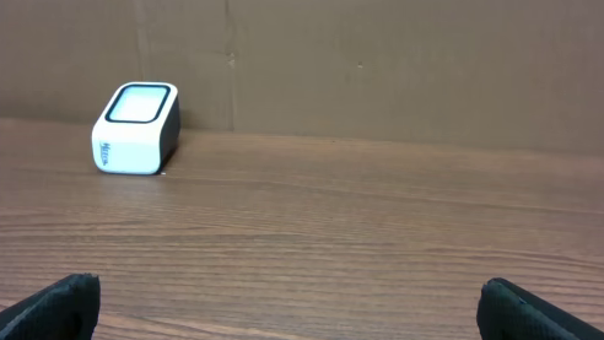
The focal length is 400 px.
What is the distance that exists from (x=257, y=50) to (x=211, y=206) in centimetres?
25.6

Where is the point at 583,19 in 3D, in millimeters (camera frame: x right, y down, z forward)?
(365, -196, 514)

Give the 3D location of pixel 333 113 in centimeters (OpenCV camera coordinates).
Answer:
(4.8, -8.7, 61.3)

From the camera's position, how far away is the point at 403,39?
55.2 centimetres

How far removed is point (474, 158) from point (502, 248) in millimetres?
205

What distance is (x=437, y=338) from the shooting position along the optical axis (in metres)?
0.307

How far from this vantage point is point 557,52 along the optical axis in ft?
1.763

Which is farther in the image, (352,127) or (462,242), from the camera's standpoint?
(352,127)

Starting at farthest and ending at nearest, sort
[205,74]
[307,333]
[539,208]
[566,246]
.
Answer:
[205,74], [539,208], [566,246], [307,333]

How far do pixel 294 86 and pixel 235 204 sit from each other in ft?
0.751

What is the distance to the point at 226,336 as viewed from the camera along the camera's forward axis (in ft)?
0.989

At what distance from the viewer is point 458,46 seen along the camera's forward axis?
54.7 centimetres

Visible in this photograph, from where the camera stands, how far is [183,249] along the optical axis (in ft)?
1.266

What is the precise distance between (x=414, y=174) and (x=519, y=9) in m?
0.257

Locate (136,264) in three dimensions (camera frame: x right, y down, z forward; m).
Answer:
(-0.152, 0.087, 0.365)

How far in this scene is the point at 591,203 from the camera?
0.479 meters

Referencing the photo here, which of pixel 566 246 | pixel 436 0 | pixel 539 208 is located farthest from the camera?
pixel 436 0

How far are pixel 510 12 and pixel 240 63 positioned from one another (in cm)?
37.8

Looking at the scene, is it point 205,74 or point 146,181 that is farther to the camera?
point 205,74

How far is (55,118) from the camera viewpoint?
0.675m

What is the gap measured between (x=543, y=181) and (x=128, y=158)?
1.748ft

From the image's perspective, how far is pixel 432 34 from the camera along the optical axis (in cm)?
54.4

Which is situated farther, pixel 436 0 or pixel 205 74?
pixel 205 74
